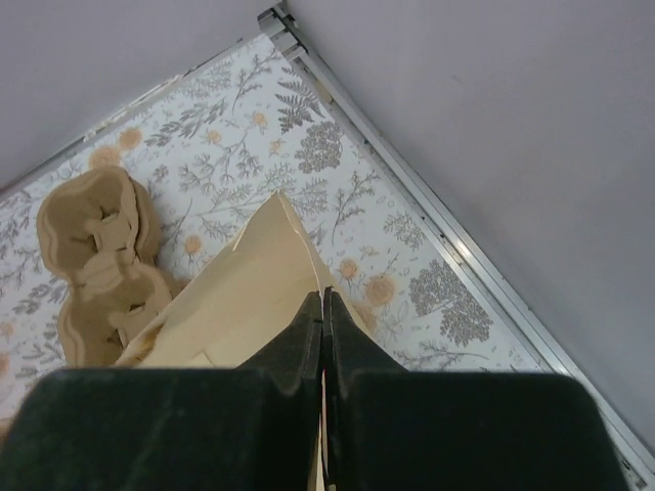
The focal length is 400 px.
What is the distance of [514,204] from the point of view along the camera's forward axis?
0.319 m

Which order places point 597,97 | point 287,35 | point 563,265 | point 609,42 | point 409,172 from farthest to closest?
point 287,35
point 409,172
point 563,265
point 597,97
point 609,42

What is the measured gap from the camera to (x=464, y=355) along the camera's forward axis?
38.3cm

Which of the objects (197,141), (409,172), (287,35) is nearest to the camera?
(409,172)

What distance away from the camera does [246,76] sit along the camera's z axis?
49.0 cm

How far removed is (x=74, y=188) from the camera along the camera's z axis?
39.7 cm

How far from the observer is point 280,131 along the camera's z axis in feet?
1.526

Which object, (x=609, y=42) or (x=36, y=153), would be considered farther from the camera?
(x=36, y=153)

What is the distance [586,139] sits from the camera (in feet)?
0.716

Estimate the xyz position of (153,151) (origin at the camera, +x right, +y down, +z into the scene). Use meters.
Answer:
(-0.208, -0.117, 0.477)

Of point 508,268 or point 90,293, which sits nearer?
point 90,293

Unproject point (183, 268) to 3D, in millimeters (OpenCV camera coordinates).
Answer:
(-156, 20, 435)

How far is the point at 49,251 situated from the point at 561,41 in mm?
435

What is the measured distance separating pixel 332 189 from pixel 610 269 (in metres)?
0.266

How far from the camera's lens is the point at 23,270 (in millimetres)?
455

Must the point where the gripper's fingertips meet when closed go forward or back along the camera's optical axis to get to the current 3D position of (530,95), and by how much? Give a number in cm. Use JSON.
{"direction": "forward", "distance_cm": 8.7}

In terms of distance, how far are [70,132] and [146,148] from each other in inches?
4.33

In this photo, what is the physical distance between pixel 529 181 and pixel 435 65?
0.365 feet

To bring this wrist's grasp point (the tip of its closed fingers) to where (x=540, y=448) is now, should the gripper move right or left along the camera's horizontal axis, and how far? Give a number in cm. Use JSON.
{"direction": "right", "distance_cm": 1.8}

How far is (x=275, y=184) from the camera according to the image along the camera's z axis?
44.8 cm

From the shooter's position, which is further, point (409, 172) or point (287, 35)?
point (287, 35)

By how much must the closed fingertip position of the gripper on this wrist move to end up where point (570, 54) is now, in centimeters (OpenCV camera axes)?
(12.1, -11.6, 4.7)

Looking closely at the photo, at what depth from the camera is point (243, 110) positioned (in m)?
0.477

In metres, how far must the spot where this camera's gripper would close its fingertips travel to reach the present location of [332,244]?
0.276

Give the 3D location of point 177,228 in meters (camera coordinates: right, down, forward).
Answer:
(-0.168, -0.024, 0.448)

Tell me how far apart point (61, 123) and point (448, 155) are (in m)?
0.453

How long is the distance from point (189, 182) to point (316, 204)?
15.1cm
